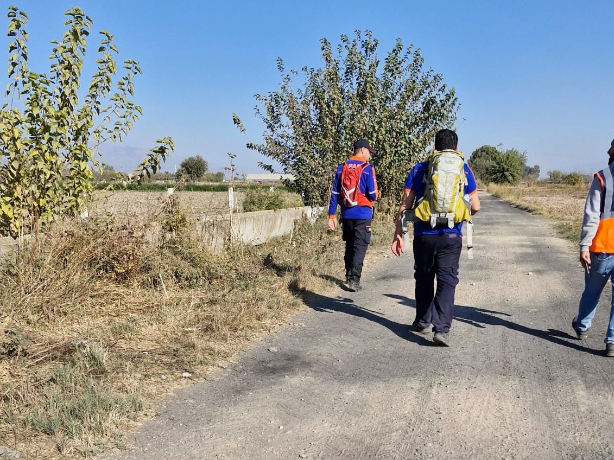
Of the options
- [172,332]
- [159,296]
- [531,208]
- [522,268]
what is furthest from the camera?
[531,208]

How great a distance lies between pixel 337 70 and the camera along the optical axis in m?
13.7

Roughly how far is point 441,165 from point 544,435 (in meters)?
2.30

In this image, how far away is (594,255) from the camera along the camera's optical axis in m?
4.55

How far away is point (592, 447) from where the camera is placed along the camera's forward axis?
2.97 metres

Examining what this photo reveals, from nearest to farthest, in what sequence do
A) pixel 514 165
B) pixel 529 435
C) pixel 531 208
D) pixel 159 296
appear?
pixel 529 435 → pixel 159 296 → pixel 531 208 → pixel 514 165

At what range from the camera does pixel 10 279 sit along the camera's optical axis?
4910 mm

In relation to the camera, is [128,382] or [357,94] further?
[357,94]

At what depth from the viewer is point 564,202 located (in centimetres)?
3147

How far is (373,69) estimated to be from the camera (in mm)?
13991

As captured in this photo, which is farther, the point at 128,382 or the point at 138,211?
the point at 138,211

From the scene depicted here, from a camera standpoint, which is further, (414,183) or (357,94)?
(357,94)

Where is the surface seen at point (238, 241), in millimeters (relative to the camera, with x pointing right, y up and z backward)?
(-1014, -164, -7744)

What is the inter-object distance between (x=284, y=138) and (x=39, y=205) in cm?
860

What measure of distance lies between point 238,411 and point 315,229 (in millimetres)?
6947

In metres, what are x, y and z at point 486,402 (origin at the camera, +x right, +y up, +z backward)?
(1.23, -1.18, -3.56)

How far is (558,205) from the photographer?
28300 millimetres

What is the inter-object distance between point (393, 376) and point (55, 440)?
2.34 metres

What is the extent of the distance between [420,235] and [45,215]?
398 cm

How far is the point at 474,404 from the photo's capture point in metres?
3.52

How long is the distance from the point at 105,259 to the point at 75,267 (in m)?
0.45

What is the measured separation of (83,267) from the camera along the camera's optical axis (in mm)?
5322

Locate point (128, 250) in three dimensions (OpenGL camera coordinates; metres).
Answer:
(-1.96, -0.23, -5.82)
